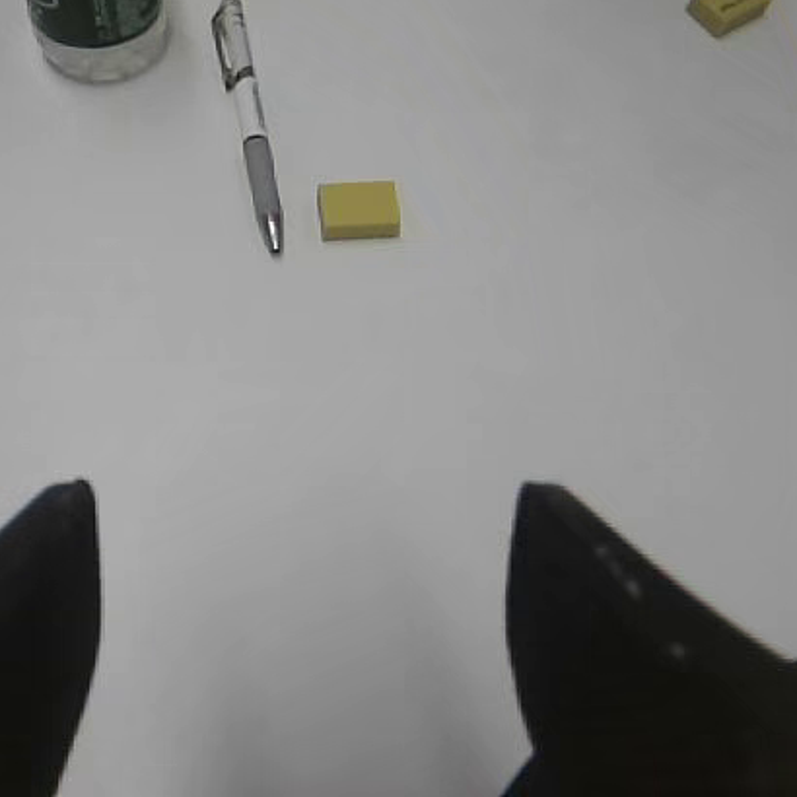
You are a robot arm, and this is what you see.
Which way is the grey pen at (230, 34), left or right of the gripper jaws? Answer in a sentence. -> For alignment with the grey pen at (230, 34), the direction of travel is left.
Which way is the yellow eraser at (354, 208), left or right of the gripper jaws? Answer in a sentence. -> For alignment with the yellow eraser at (354, 208), the direction of travel is right.
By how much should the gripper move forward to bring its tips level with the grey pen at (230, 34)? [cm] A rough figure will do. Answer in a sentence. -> The forward distance from the fingertips along the tool axis to the grey pen at (230, 34) is 35 centimetres.
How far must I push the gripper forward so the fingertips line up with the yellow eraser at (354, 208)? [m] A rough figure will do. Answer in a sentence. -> The yellow eraser at (354, 208) lies ahead of the gripper tips, along the gripper axis, by 0.27 metres.
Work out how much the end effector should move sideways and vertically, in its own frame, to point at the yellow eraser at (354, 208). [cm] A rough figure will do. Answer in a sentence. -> The alignment correction needed for the yellow eraser at (354, 208) in the gripper's own frame is 3 centimetres to the right and 3 centimetres down.
